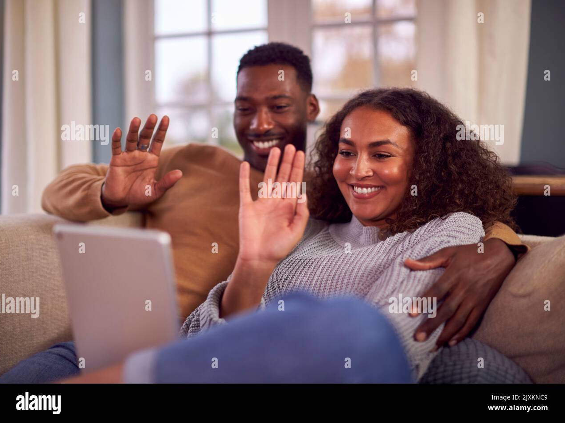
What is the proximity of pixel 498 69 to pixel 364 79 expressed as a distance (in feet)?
2.13

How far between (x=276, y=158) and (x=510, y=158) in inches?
60.1

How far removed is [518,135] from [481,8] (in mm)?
598

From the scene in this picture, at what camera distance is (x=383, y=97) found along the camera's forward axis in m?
1.34

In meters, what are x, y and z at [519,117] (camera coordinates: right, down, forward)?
(1.03, -0.41, 2.29)

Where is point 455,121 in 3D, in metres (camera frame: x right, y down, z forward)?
(0.46, -0.24, 1.40)

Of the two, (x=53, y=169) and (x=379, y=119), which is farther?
(x=53, y=169)

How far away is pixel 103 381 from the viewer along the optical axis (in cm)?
72

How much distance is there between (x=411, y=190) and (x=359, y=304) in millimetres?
617

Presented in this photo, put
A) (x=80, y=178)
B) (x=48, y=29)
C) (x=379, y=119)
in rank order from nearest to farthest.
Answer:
(x=379, y=119) → (x=80, y=178) → (x=48, y=29)

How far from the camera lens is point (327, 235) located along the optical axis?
143 centimetres

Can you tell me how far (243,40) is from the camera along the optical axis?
2869mm

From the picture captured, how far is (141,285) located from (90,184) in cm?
91

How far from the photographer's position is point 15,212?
2.75m

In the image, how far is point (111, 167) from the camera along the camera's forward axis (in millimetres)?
1477

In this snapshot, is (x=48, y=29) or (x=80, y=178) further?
(x=48, y=29)

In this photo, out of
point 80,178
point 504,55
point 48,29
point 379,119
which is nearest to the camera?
point 379,119

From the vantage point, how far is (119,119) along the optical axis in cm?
299

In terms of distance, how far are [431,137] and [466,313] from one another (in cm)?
48

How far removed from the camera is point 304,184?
1.63m

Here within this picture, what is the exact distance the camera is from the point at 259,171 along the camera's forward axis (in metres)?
1.78

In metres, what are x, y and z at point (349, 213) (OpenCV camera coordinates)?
(0.20, 0.00, 1.55)

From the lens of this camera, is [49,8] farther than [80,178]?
Yes
